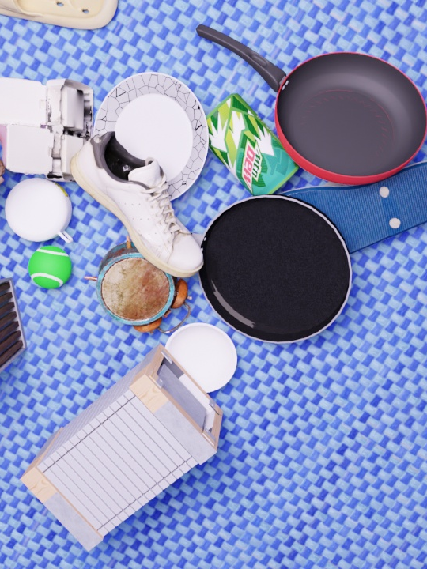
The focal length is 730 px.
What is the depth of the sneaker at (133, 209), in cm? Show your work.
Edge pixels: (87, 141), (201, 267)
Actual size parallel to the image plane ≈ 23.8 cm
Apparent size = sqrt((201 - 87)^2 + (267 - 141)^2) = 170 px
Depth = focal length * actual size / apparent size = 730 * 23.8 / 170 = 102.2 cm
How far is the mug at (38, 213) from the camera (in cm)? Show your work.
Edge pixels: (5, 209), (71, 209)
Actual size parallel to the image plane ≈ 10.0 cm
Apparent size = 71 - 5 = 66 px
Depth = focal length * actual size / apparent size = 730 * 10.0 / 66 = 110.6 cm
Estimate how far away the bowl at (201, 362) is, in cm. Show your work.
Edge pixels: (180, 326), (230, 379)
Actual size parallel to the image plane ≈ 11.2 cm
Apparent size = sqrt((230 - 180)^2 + (379 - 326)^2) = 73 px
Depth = focal length * actual size / apparent size = 730 * 11.2 / 73 = 112.0 cm
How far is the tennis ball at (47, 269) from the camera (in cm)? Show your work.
Edge pixels: (27, 267), (71, 267)
Actual size parallel to the image plane ≈ 6.7 cm
Apparent size = 71 - 27 = 44 px
Depth = focal length * actual size / apparent size = 730 * 6.7 / 44 = 111.2 cm
